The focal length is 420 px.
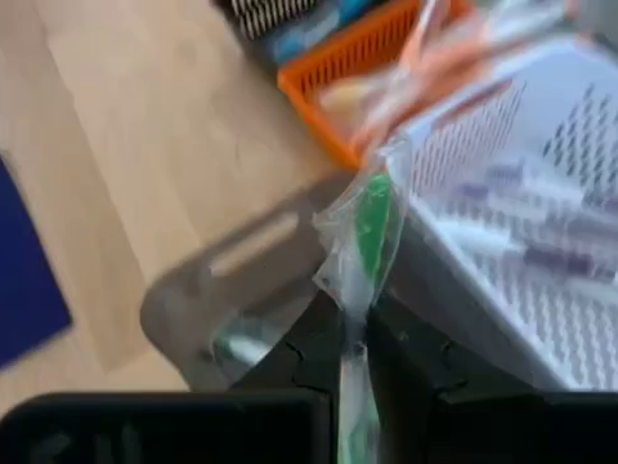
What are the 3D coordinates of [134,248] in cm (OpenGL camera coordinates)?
(-13.0, -1.2, -31.0)

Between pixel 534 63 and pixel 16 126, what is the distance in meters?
0.417

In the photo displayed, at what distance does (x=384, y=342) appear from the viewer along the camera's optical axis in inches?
3.17

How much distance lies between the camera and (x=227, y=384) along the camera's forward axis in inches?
10.25

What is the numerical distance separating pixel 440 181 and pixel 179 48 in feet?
0.923

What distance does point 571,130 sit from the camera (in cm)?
26.3

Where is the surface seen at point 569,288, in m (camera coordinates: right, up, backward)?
(0.158, -0.034, -0.251)

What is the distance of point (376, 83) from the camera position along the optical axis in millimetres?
292

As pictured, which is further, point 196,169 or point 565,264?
point 196,169

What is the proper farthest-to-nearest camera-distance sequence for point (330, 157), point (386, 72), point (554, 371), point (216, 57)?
point (216, 57) > point (330, 157) > point (386, 72) > point (554, 371)

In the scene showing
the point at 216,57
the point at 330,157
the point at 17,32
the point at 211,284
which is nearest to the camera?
the point at 211,284

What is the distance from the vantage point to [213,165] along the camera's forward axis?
13.24 inches

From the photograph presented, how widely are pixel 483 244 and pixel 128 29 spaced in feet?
1.290

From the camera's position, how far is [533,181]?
0.893 feet

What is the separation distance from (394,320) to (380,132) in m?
0.235

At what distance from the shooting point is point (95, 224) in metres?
0.322

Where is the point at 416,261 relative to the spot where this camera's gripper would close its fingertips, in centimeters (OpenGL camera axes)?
(5.0, 0.3, -12.4)

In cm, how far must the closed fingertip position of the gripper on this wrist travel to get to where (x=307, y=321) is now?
2.7

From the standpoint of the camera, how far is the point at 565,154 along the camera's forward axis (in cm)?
27.4

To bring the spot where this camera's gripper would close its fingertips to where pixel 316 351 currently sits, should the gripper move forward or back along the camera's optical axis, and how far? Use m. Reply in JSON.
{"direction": "back", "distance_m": 0.039}

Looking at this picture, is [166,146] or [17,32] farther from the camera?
[17,32]

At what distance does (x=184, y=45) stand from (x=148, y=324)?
298mm

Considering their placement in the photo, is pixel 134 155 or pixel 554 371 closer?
pixel 554 371

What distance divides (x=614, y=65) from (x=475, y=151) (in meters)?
0.084

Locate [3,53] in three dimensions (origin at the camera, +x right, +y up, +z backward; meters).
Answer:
(-0.309, 0.180, -0.418)

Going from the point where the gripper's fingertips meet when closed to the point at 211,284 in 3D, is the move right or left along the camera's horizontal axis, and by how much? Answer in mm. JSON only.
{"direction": "left", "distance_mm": 65}

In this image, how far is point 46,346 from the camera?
0.930 ft
